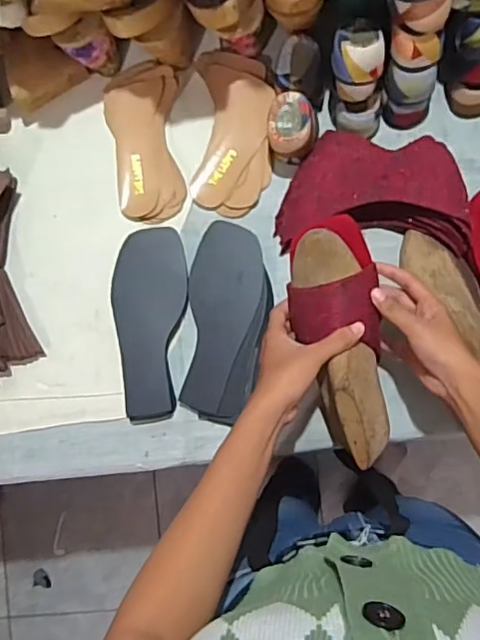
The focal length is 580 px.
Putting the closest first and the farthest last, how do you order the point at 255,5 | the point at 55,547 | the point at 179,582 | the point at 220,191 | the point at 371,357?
the point at 179,582
the point at 371,357
the point at 255,5
the point at 220,191
the point at 55,547

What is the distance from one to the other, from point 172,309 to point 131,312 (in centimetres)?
4.6

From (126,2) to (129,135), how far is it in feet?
0.46

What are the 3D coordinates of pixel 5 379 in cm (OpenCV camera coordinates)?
(-27.8, 7.3, 70.3)

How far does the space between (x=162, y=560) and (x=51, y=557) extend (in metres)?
1.15

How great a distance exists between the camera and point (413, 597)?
31.5cm

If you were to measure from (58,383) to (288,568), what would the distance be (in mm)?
391

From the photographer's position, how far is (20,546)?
4.642 ft

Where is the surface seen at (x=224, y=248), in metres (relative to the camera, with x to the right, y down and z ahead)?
(-0.017, -0.078, 0.659)

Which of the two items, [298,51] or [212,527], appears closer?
[212,527]

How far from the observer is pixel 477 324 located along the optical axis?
590 millimetres

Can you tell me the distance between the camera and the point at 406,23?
572mm

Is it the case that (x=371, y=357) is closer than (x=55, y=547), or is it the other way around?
(x=371, y=357)

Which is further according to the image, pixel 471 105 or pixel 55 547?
pixel 55 547

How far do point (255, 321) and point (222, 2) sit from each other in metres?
0.32

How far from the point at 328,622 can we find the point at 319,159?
1.609ft

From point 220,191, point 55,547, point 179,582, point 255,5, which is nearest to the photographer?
point 179,582

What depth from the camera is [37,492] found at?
139.3cm

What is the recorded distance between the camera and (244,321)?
652 mm

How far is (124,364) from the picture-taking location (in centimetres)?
66.1

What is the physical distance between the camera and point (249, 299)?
65.3cm

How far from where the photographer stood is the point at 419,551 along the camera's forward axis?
39.6cm

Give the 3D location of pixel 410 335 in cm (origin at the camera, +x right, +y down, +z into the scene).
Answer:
(15.6, 1.5, 52.4)
